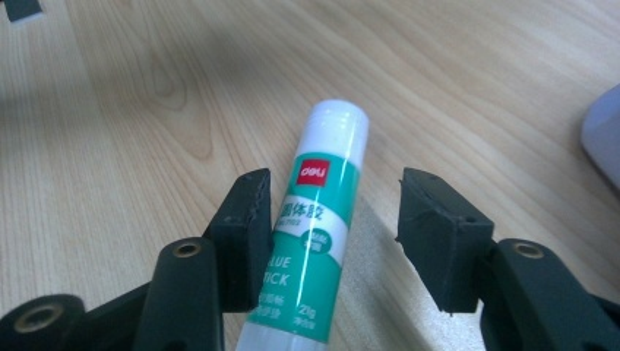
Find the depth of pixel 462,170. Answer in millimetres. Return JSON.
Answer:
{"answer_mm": 131}
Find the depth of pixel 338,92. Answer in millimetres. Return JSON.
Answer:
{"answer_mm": 159}
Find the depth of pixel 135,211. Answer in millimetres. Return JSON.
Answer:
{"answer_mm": 131}
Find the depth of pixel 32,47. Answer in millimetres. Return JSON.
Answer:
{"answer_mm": 199}
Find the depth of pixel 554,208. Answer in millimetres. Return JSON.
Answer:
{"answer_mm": 119}
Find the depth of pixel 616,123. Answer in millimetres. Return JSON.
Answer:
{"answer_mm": 112}
